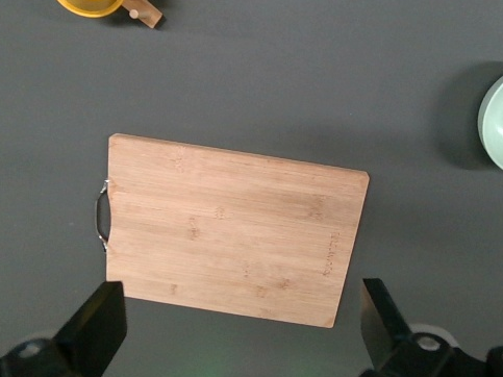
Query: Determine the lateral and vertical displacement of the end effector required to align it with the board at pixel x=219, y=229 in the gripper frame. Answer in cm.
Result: 5.8 to the left, 7.2 down
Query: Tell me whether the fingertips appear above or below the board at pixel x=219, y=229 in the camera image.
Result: Below.
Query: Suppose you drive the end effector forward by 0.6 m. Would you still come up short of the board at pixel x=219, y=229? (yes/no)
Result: No.
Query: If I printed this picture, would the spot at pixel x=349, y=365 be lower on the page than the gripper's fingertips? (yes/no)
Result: Yes.
